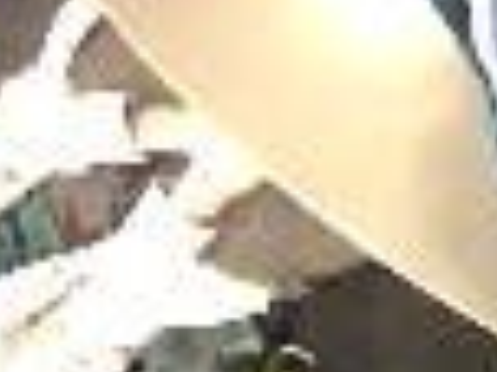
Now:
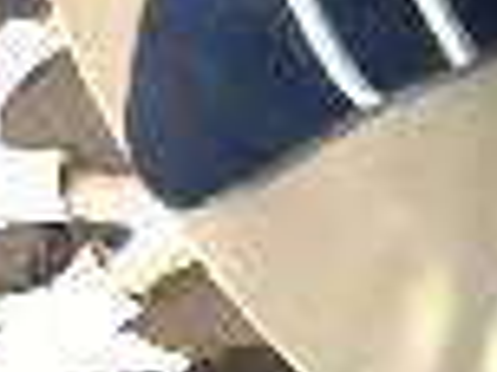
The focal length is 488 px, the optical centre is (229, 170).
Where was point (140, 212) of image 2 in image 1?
[196, 137]
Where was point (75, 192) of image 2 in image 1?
[139, 130]
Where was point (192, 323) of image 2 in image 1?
[264, 248]
